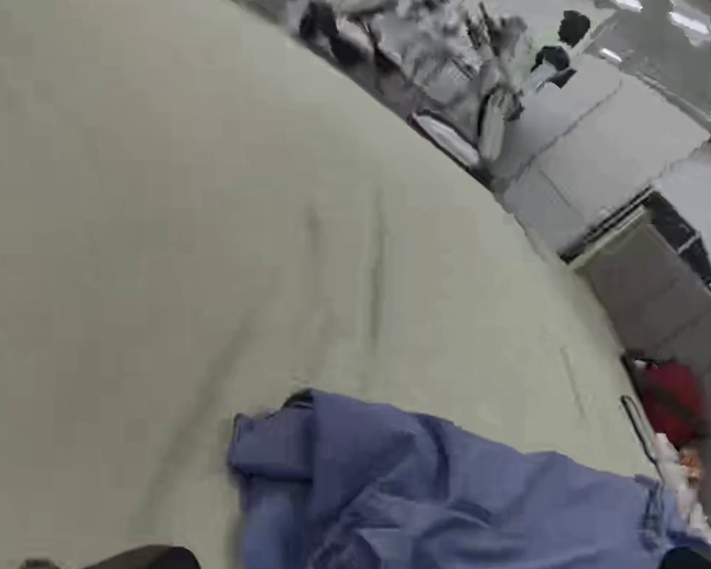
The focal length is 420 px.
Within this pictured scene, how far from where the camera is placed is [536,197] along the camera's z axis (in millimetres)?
3195

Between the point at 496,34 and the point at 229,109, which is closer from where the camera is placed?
the point at 229,109

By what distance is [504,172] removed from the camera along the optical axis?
3.604 m

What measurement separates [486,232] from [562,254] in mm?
2405

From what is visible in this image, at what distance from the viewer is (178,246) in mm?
238

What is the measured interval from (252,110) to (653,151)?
122.82 inches

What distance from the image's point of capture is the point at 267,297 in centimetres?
25.9

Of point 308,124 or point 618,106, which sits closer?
point 308,124

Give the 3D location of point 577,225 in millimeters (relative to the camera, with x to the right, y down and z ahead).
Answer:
(1617, -484, 2797)

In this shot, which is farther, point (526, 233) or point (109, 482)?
point (526, 233)

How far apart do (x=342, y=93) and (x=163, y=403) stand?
76.7 cm

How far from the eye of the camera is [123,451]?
0.141 metres

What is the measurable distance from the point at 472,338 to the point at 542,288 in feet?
1.581

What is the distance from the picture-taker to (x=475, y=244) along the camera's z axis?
67.2 centimetres

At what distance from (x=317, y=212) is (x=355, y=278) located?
0.258 feet

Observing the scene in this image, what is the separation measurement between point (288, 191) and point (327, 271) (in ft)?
0.317

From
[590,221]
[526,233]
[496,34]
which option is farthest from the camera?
[590,221]

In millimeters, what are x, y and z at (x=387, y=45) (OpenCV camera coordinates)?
(261, -2793, 4414)

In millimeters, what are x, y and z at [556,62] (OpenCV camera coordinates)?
(1130, -1395, 2122)

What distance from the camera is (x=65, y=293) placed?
0.557 ft

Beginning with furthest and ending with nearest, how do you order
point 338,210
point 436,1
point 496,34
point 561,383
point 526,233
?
point 436,1 → point 496,34 → point 526,233 → point 561,383 → point 338,210

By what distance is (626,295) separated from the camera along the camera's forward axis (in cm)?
117.9

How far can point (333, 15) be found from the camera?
3127mm
